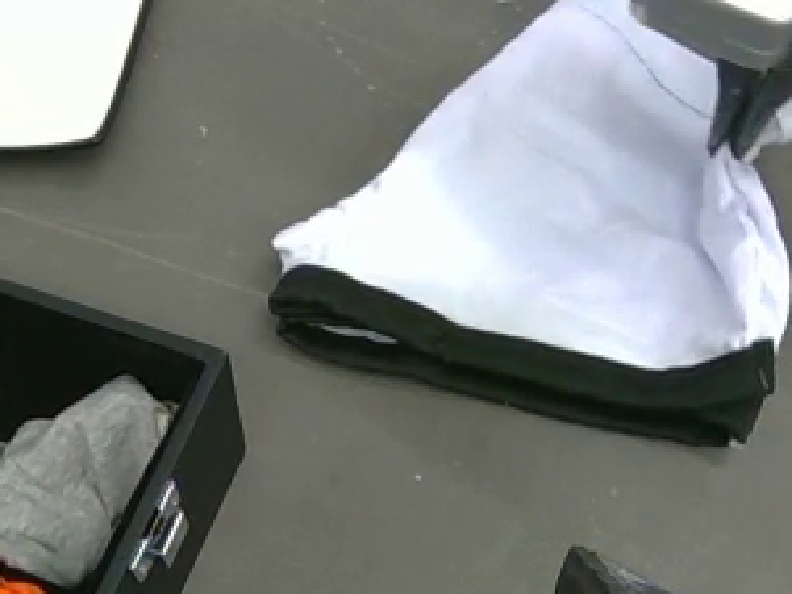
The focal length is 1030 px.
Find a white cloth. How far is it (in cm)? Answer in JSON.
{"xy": [556, 208], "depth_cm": 42.6}
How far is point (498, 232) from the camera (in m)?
0.42
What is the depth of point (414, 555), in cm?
38.1
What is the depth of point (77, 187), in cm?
46.7
